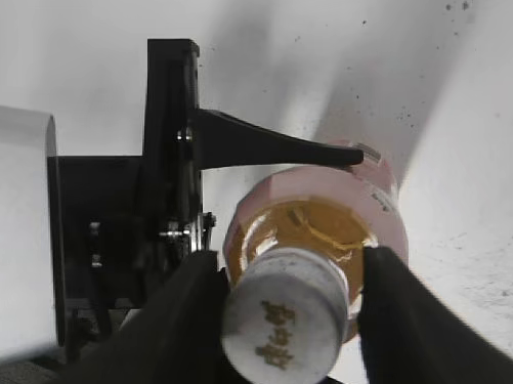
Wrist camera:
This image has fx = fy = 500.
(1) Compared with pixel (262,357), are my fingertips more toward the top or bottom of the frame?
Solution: top
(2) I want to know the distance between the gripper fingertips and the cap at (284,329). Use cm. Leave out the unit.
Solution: 1.1
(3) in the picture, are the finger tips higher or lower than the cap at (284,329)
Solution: higher
